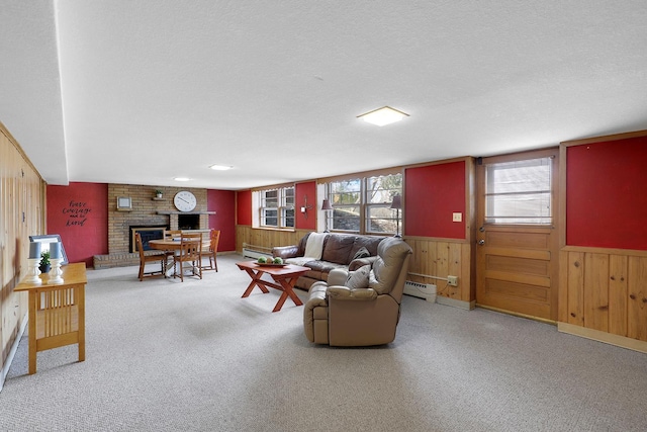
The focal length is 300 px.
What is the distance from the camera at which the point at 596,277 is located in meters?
3.07

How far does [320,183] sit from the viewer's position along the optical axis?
6469mm

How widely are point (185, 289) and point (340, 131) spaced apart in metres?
3.88

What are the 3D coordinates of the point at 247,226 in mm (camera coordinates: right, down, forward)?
(-2279, 302, 8984)

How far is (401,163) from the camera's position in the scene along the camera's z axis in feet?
15.5

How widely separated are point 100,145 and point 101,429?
280 cm

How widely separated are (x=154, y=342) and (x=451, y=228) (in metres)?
3.88

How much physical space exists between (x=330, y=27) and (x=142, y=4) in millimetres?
725

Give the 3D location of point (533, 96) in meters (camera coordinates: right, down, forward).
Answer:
(1.40, -0.80, 2.01)

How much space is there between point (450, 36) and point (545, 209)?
126 inches

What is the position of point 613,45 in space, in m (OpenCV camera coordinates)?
(1.34, -0.79, 1.40)

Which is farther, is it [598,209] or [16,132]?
[598,209]

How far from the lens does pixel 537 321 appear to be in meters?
3.61

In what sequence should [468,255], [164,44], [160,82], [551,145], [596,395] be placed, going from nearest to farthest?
[164,44]
[160,82]
[596,395]
[551,145]
[468,255]

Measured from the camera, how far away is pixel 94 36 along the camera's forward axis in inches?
52.1

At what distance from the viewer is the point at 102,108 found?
220 cm

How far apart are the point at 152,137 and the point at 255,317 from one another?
7.58 feet

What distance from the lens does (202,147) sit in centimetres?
349

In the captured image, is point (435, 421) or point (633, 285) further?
point (633, 285)

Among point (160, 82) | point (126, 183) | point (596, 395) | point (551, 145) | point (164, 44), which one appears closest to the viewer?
point (164, 44)

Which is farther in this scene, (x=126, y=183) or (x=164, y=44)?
(x=126, y=183)

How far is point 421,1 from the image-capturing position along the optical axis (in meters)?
1.12

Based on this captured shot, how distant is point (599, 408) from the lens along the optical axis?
1.99 meters
